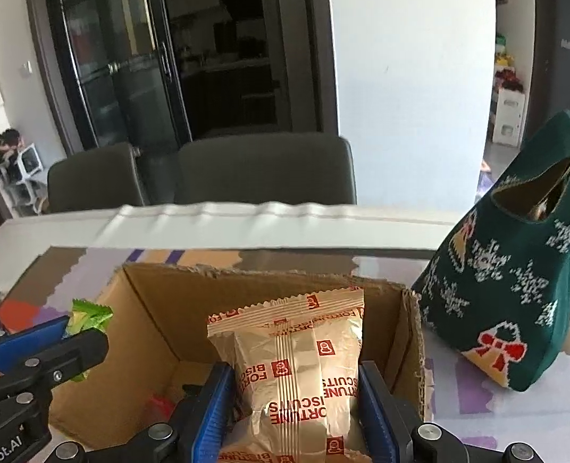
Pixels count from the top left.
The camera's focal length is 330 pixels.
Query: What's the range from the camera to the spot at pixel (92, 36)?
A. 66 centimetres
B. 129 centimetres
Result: B.
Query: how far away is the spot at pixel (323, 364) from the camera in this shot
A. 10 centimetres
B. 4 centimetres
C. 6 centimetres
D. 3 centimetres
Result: A.
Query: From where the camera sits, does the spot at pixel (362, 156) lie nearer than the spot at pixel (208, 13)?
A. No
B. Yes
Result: B.
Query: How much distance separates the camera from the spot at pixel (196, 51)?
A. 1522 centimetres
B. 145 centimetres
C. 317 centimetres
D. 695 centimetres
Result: C.
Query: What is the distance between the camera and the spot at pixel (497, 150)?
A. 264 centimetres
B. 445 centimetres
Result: A.
